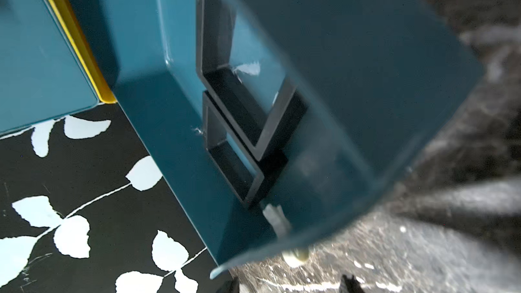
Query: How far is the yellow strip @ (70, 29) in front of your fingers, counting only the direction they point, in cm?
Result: 9.7
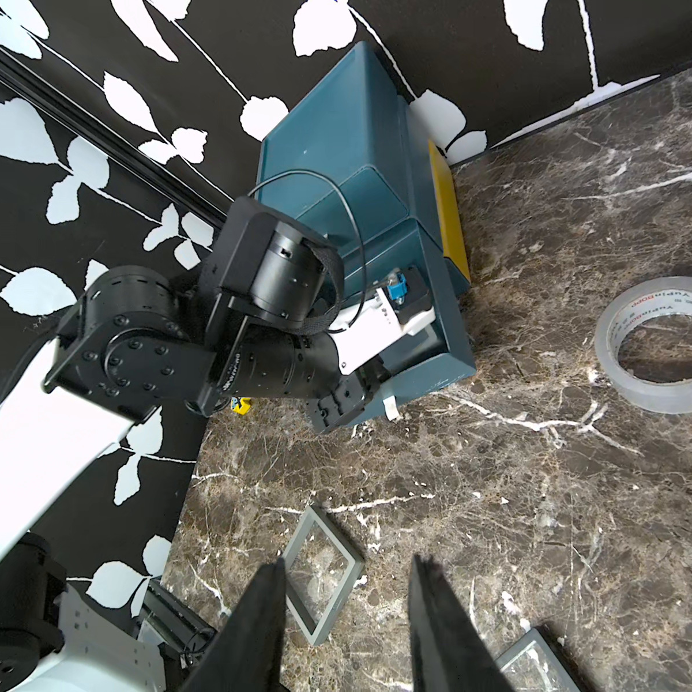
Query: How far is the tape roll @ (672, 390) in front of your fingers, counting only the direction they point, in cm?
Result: 19.5
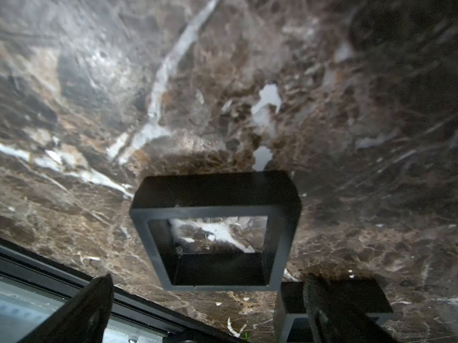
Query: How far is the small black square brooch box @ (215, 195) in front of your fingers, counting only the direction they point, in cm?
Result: 0.7
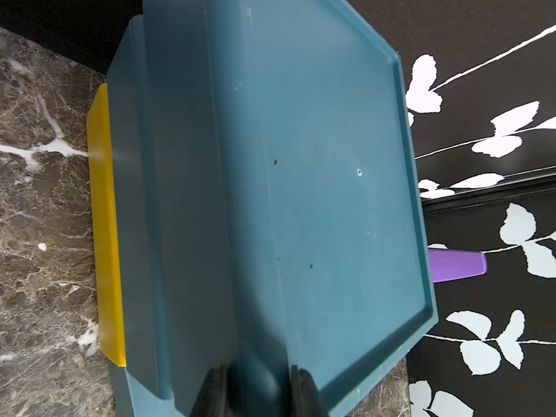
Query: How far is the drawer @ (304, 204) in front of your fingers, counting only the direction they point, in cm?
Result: 5.1
